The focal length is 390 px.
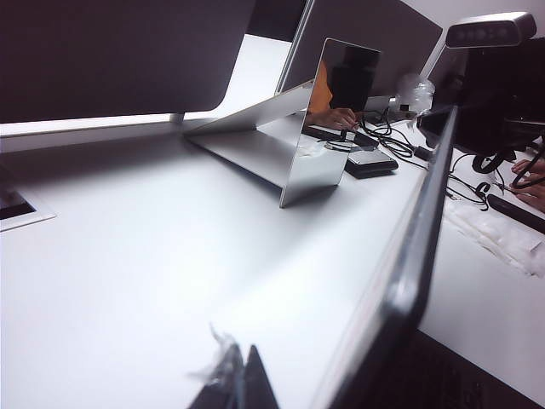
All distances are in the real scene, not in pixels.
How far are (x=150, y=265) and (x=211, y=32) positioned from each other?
40.4 cm

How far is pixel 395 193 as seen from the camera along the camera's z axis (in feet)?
2.542

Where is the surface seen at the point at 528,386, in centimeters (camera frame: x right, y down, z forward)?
(25.9, 18.9, 40.2)

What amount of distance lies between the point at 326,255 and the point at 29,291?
320mm

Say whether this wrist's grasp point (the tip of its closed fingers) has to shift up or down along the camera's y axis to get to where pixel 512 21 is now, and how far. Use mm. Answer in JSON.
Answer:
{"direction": "up", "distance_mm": 206}

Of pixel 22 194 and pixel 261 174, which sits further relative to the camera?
pixel 261 174

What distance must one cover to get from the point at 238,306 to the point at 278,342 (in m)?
0.051

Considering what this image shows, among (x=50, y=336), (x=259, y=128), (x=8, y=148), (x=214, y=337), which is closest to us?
(x=50, y=336)

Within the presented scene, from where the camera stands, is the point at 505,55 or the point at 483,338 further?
the point at 483,338

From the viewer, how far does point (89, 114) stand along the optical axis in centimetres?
52.4

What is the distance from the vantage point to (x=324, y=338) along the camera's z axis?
371 millimetres

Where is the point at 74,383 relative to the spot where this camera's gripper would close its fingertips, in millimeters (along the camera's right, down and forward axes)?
(-126, 79, 161)

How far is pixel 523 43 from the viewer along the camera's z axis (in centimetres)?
37.2

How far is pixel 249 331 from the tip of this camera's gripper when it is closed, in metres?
0.262

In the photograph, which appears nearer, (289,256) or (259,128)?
(289,256)

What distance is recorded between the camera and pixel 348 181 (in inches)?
29.16

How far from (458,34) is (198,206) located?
1.120ft

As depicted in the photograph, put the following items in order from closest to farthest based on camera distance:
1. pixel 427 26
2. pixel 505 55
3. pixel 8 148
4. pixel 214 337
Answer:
pixel 214 337 → pixel 505 55 → pixel 8 148 → pixel 427 26

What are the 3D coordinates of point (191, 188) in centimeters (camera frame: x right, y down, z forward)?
(-11.8, -2.2, 51.5)

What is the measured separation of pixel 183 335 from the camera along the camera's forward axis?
0.317m

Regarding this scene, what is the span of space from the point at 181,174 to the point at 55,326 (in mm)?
290

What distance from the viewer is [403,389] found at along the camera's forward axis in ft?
1.084

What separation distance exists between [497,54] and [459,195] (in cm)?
52.0

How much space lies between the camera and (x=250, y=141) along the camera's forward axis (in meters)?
0.699

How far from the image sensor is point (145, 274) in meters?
0.359

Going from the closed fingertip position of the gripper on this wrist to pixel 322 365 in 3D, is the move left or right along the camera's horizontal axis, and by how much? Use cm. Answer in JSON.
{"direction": "right", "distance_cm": 4.7}

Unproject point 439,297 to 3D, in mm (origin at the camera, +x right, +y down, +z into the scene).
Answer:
(206, 119, 499)
